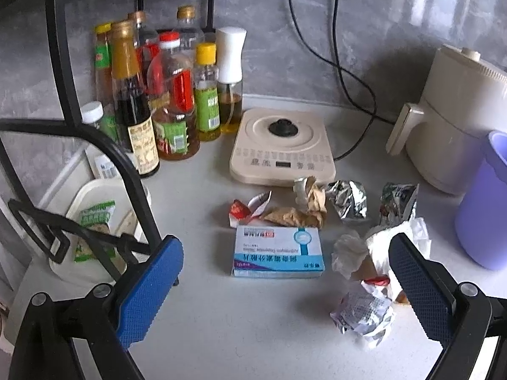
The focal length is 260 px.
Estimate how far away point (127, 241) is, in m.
0.21
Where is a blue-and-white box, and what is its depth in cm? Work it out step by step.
Position in the image: (279, 251)
Endpoints: (234, 250), (321, 254)
Size in the image = sqrt((321 - 234)^2 + (254 - 250)^2) = 87 px
Physical size: about 10.2 cm
Depth = focal length * physical size / size in the image = 260 * 10.2 / 87 = 30.5 cm
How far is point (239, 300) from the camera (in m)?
0.26
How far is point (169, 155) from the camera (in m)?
0.42
